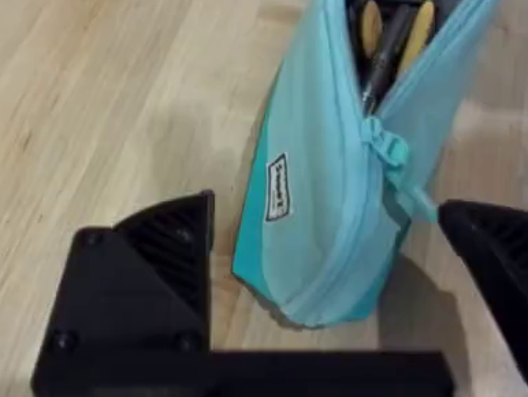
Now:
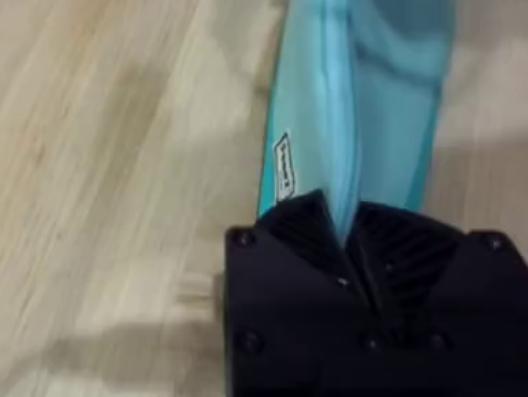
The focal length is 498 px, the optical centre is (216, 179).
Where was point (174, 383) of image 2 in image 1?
hidden
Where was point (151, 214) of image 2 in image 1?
[133, 202]
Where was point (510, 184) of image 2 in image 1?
[476, 192]
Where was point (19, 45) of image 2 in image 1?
[13, 36]
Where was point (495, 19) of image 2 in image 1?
hidden
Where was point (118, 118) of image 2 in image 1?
[106, 110]
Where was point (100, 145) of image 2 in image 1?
[87, 135]
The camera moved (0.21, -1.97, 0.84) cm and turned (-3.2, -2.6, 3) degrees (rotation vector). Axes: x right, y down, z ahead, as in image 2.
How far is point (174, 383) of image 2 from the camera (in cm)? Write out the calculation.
Match in image 1: hidden, so can't triangulate
Estimated depth ~ 24.5 cm
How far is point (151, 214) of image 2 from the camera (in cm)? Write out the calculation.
Match in image 1: (133, 202)
Lens distortion: small
Without the rotation = (133, 202) rotated by (3.2, 2.6, -3) degrees = (157, 178)
Disparity in y = 178 - 214 = -36 px
Pixels from centre = 178 - 179 = -1 px
Depth = (focal length * move down - pixels from centre * move ahead) / disparity = (498 * (-1.97) - (-1) * 0.84) / (-36) = (-981.06 - (-0.84)) / (-36) = -980.22 / (-36) = 27.2 cm
